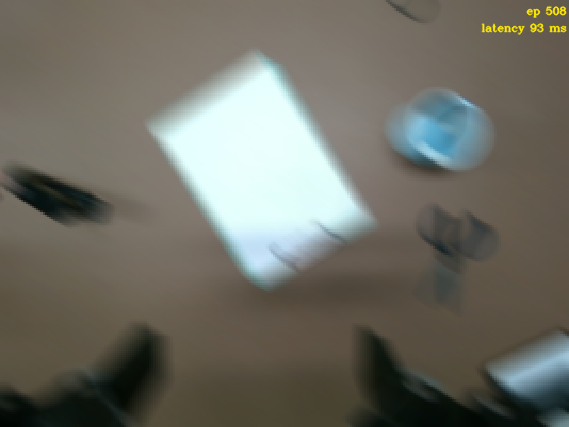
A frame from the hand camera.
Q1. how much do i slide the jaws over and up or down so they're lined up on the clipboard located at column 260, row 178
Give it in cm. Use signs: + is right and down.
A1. [-2.9, -7.3]

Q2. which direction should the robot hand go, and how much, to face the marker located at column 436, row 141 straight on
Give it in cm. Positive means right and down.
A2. [+21.9, -12.4]

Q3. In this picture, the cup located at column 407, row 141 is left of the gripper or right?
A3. right

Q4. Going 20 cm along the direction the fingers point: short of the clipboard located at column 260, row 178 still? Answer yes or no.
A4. yes

